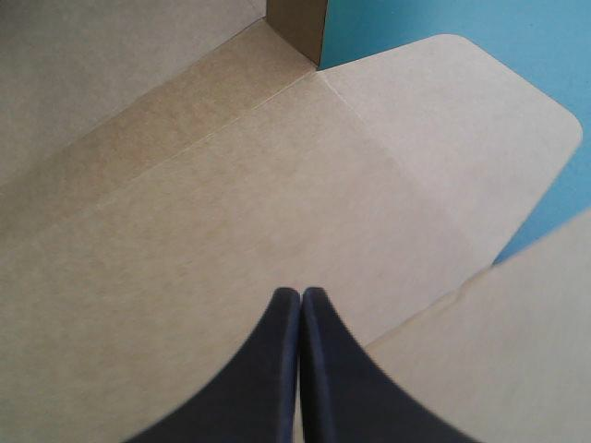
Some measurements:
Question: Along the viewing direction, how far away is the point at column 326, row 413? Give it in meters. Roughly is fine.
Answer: approximately 0.07 meters

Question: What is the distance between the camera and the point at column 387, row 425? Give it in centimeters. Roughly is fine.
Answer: approximately 6 centimeters

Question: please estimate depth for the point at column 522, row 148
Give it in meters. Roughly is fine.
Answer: approximately 0.38 meters

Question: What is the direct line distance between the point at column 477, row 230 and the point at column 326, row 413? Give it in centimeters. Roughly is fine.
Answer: approximately 28 centimeters

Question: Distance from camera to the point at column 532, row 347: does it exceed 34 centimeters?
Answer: no

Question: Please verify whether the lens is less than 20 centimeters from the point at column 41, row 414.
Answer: no

